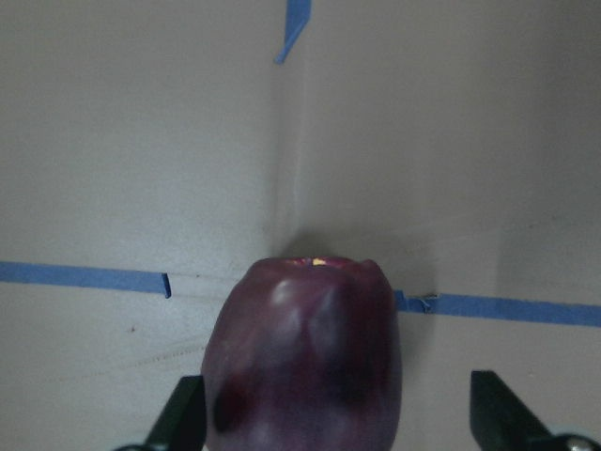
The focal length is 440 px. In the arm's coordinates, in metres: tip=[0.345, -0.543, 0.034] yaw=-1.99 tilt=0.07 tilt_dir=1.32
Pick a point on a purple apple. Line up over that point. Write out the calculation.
Purple apple: at (301, 364)
Spot straight below the gripper: (334, 383)
Offset right in the picture ≈ -0.011 m
Offset up in the picture ≈ 0.016 m
Picture right, in the arm's axes = (cos(yaw), sin(yaw)) = (cos(-1.99), sin(-1.99)) = (-0.407, -0.913)
Picture up, in the arm's axes = (-sin(yaw), cos(yaw)) = (0.913, -0.407)
Move = offset right * picture right + offset up * picture up = -0.011 * (-0.407, -0.913) + 0.016 * (0.913, -0.407) = (0.019, 0.004) m
New position = tip + move = (0.345, -0.543) + (0.019, 0.004) = (0.364, -0.539) m
Length of the move = sqrt(0.019^2 + 0.004^2) = 0.019 m
Lined up before moving (within 0.02 m)? 0.019 < 0.02, so yes
